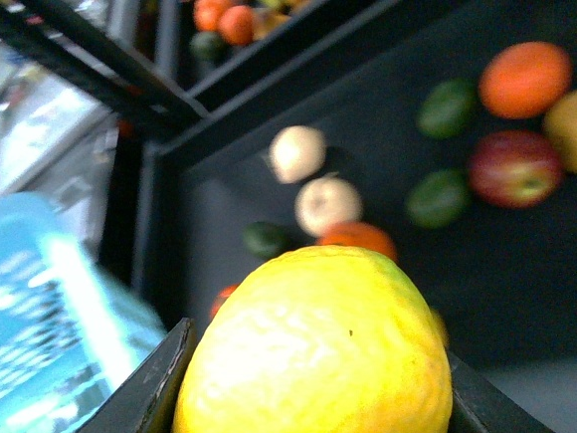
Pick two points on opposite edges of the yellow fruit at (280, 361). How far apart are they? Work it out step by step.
Actual span ≈ 4.7 cm
Endpoints: (191, 361), (447, 361)
Apparent span = 447 - 191 = 256 px
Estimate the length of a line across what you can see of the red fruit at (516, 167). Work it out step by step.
Actual span ≈ 8.7 cm
Endpoints: (516, 130), (516, 207)
Apparent span = 207 - 130 = 77 px
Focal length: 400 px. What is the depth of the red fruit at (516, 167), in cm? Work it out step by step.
Distance = focal length × actual span / apparent span = 400 × 8.7 / 77 = 45.2 cm
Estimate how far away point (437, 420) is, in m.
0.068
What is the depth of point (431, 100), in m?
0.533
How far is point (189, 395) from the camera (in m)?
0.072
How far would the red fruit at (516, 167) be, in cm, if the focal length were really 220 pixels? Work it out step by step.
Distance = focal length × actual span / apparent span = 220 × 8.7 / 77 = 24.9 cm
